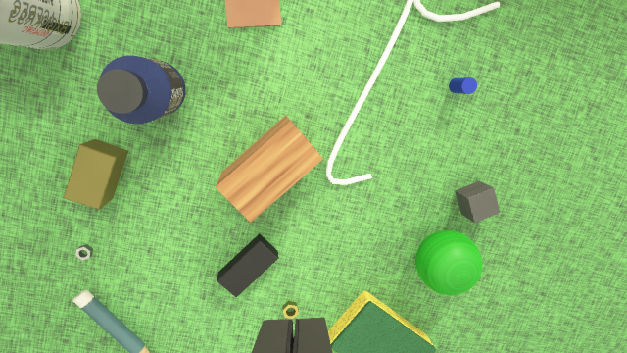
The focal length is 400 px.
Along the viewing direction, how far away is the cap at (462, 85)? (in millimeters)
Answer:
I'd estimate 387 millimeters.
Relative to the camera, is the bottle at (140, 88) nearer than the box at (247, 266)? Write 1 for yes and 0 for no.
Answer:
1
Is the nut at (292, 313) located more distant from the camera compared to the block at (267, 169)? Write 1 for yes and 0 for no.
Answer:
1
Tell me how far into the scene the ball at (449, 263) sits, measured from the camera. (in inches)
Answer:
Roughly 15.4 inches.
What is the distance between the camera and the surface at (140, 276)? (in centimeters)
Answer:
Roughly 41.8 centimeters.
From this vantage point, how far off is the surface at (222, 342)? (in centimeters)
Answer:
Looks like 44.8 centimeters.
